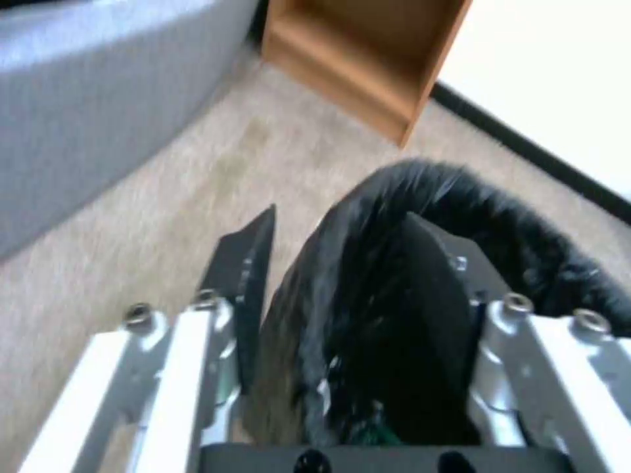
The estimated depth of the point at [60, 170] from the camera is 363 mm.
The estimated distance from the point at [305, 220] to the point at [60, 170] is 340 mm.
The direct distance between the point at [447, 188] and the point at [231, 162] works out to 438 mm.
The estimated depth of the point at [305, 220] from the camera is 565 mm.
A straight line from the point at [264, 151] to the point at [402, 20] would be 543 mm long.
